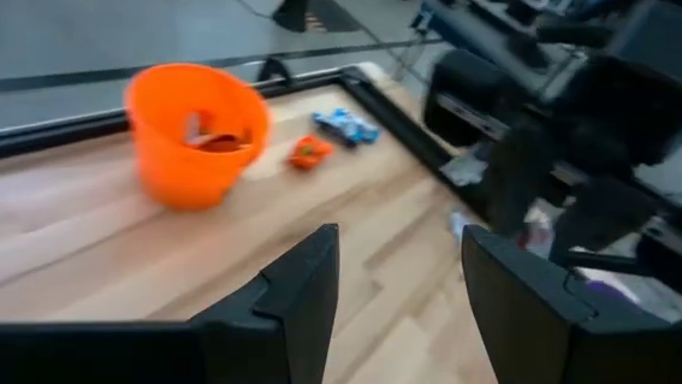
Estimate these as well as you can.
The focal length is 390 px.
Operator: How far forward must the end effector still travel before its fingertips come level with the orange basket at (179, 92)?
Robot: Roughly 36 cm
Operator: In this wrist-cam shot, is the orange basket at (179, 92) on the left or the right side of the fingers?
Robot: Left
